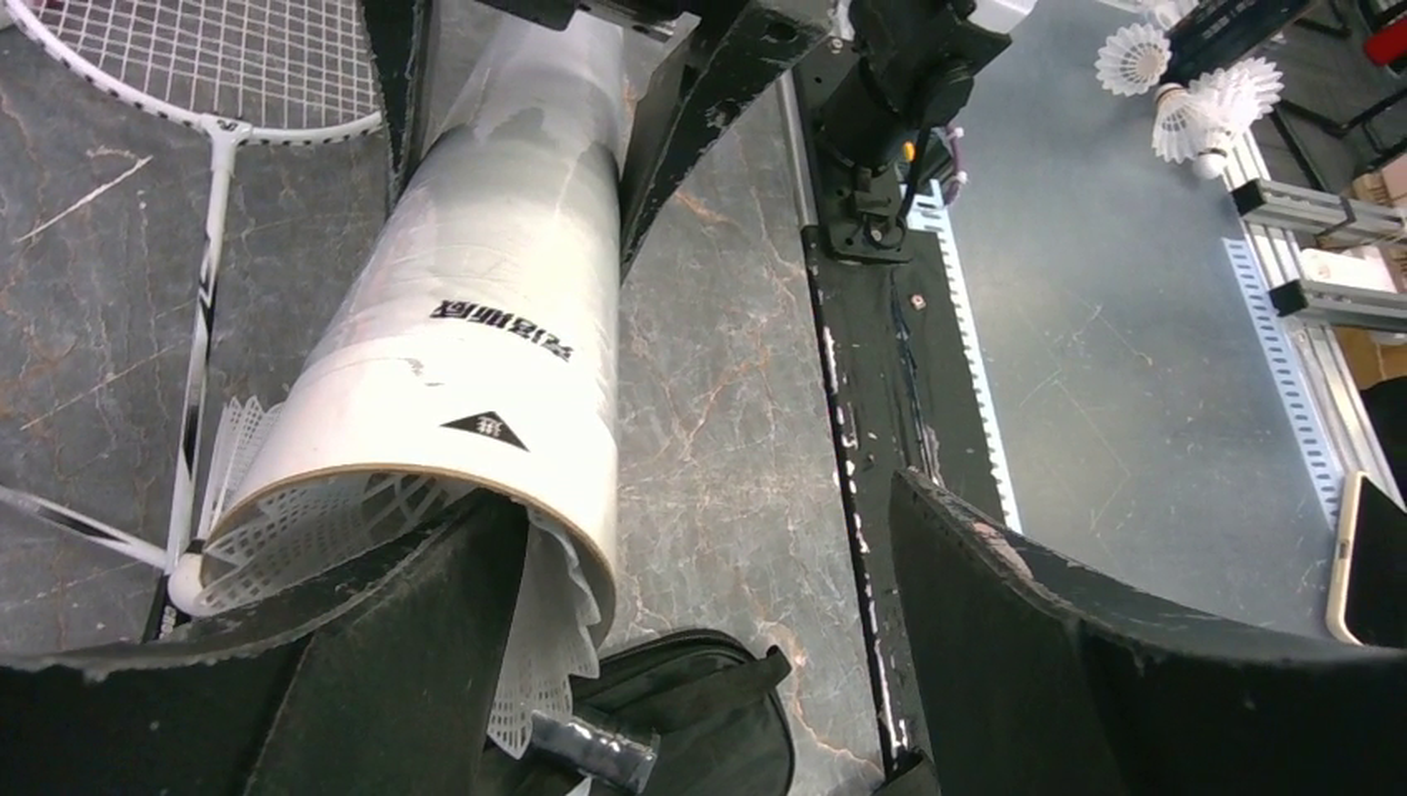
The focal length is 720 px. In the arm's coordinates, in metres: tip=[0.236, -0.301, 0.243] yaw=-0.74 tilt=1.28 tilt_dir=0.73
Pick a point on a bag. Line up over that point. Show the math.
Bag: at (686, 687)
Spot straight below the gripper: (562, 605)
Offset right in the picture ≈ 0.058 m
Offset up in the picture ≈ -0.039 m
Picture right, in the arm's axes = (cos(yaw), sin(yaw)) = (cos(-0.74), sin(-0.74)) = (0.738, -0.674)
Picture up, in the arm's axes = (-sin(yaw), cos(yaw)) = (0.674, 0.738)
Move = offset right * picture right + offset up * picture up = 0.058 * (0.738, -0.674) + (-0.039) * (0.674, 0.738) = (0.017, -0.068) m
New position = tip + move = (0.236, -0.301) + (0.017, -0.068) = (0.253, -0.369) m
Length of the move = sqrt(0.017^2 + (-0.068)^2) = 0.070 m
Lined up before moving (within 0.02 m)? 0.070 >= 0.02, so no
